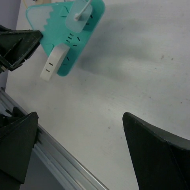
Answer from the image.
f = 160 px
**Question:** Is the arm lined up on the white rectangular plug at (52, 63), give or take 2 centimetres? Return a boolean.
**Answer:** false

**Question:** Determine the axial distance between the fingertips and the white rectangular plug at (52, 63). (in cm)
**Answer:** Roughly 11.2 centimetres.

